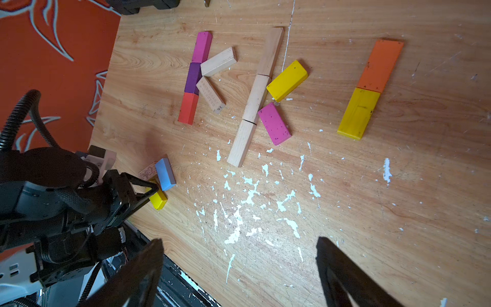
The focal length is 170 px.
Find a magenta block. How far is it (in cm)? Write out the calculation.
Position in the image: (278, 132)
Opposite edges: (264, 107), (283, 141)
Apparent size = sqrt((283 - 264)^2 + (141 - 107)^2) = 39 px
Actual size ≈ 6.2 cm
Distance = focal length * actual size / apparent size = 170 * 6.2 / 39 = 27.0 cm
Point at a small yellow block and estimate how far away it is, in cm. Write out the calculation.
Position in the image: (294, 75)
Opposite edges: (280, 73), (294, 89)
Apparent size = sqrt((294 - 280)^2 + (89 - 73)^2) = 21 px
Actual size ≈ 3.3 cm
Distance = focal length * actual size / apparent size = 170 * 3.3 / 21 = 26.7 cm
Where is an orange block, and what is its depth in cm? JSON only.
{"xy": [386, 51], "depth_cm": 21.7}
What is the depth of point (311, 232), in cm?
25.2
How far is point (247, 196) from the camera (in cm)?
30.1
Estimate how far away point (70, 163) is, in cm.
22.9
